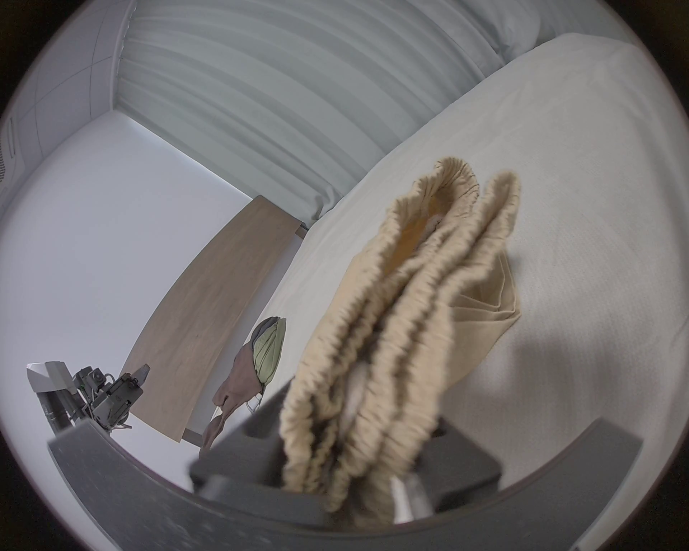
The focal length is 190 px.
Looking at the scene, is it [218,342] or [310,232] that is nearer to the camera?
[218,342]

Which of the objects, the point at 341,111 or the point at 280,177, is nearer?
the point at 341,111

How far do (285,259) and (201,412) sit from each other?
967mm

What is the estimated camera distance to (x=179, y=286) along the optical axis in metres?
0.756

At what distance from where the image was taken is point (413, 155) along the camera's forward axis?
0.476m

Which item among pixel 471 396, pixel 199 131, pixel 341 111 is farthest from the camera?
pixel 199 131

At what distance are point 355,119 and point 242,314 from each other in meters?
1.147

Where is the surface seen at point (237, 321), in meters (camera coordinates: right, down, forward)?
(-0.546, 0.231, 0.868)

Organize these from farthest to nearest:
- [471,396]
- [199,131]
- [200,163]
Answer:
1. [200,163]
2. [199,131]
3. [471,396]

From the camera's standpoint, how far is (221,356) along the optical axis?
764 mm

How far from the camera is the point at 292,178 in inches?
41.99

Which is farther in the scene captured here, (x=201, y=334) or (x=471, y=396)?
(x=201, y=334)

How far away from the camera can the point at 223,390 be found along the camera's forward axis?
1.370 ft

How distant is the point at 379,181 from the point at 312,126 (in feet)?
1.859

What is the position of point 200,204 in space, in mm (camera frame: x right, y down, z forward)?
(-958, -481, 1008)

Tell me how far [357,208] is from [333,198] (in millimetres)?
605

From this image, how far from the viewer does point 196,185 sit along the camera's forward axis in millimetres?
1020

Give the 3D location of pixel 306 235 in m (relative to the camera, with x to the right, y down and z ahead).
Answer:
(-0.270, -0.297, 1.315)

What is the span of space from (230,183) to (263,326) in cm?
119.3

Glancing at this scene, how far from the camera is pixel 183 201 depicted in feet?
3.083

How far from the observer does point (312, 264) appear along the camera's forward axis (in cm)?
63.8

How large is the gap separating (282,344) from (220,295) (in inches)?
26.08

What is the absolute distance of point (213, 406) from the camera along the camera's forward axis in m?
0.646
